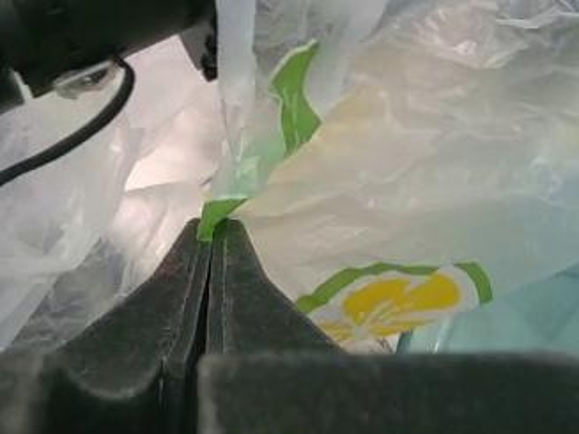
Is it the point at [505, 413] or the point at [75, 89] that's closer to the camera? Reply in plain English.
Answer: The nearer one is the point at [505, 413].
Depth estimate for the point at [218, 314], please. (Unit: centimetres) Reply in plain English.
Answer: Depth: 9.5 centimeters.
How much greater is the camera distance to the point at [526, 305] than to the point at [39, 84] (centimetres)? Reply in plain English.
Answer: Estimated 10.8 centimeters.
Is the point at [200, 254] set back farther from the camera than the point at [117, 316]?
Answer: Yes.
What's the spatial distance between the point at [526, 305] and the point at [39, 84] (centimetres)? Reply in plain English.
Answer: 20.8 centimeters or so.
Taking depth into account, what's the distance between the point at [505, 413] and the point at [200, 254] (centimetres)? Reply in plain English.
Answer: ~9.0 centimeters
